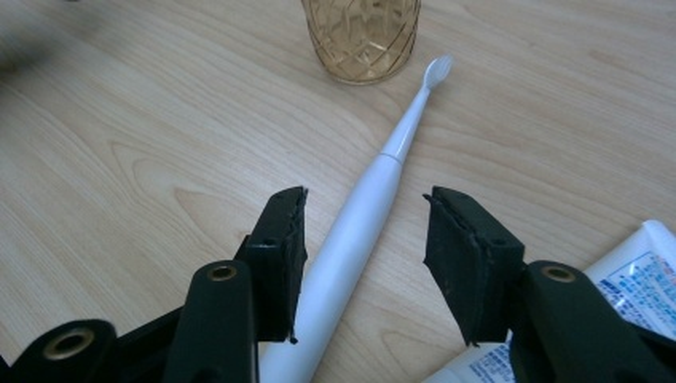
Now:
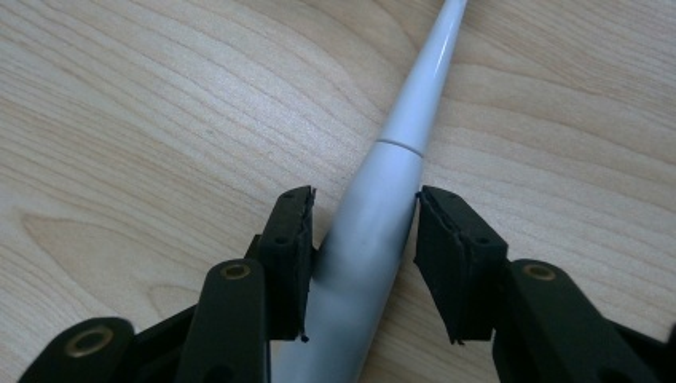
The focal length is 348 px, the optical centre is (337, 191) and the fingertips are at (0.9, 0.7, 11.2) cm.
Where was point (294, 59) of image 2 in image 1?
[340, 120]
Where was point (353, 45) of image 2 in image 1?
[372, 114]
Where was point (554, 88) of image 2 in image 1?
[483, 141]
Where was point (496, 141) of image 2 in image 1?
[449, 166]
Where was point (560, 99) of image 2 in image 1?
[487, 147]
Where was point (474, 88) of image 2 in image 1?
[437, 139]
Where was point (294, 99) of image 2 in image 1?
[337, 140]
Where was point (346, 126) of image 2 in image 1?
[366, 155]
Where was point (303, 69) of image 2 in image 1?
[344, 125]
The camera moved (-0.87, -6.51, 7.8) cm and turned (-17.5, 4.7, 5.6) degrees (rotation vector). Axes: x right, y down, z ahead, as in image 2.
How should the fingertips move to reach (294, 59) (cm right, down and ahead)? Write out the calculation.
In image 1: (340, 120)
Lens distortion: small
Corrected for the turn = (340, 120) rotated by (17.5, -4.7, -5.6) degrees = (296, -1)
Disparity in y = -1 − 59 = -60 px
Pixels from centre = -1 − 191 = -192 px
Depth = (focal length × move down − pixels from centre × move ahead) / disparity = (348 × (-6.51) − (-192) × 7.8) / (-60) = (-2265.48 − (-1497.6)) / (-60) = -767.88 / (-60) = 12.8 cm
Right of the camera = (x − centre x) × depth / focal length = (294 − 337) × 12.8 / 348 = -1.6 cm
Down from the camera = (y − centre y) × depth / focal length = (59 − 191) × 12.8 / 348 = -4.9 cm
From the fingertips = (right, down, depth) − fingertips = (-1.6, -4.9, 12.8) − (0.9, 0.7, 11.2) = (-2.5, -5.6, 1.6) cm
If I closed now, would that point be between the fingertips? no
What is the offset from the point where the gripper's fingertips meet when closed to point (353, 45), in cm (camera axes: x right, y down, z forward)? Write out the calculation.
In image 1: (372, 114)
Lens distortion: small
Corrected for the turn = (372, 114) rotated by (17.5, -4.7, -5.6) degrees = (332, -11)
Disparity in y = -11 − 45 = -56 px
Pixels from centre = -11 − 191 = -202 px
Depth = (focal length × move down − pixels from centre × move ahead) / disparity = (348 × (-6.51) − (-202) × 7.8) / (-56) = (-2265.48 − (-1575.6)) / (-56) = -689.88 / (-56) = 12.3 cm
Right of the camera = (x − centre x) × depth / focal length = (353 − 337) × 12.3 / 348 = 0.6 cm
Down from the camera = (y − centre y) × depth / focal length = (45 − 191) × 12.3 / 348 = -5.2 cm
From the fingertips = (right, down, depth) − fingertips = (0.6, -5.2, 12.3) − (0.9, 0.7, 11.2) = (-0.3, -5.9, 1.1) cm
If I closed now, would that point be between the fingertips? no
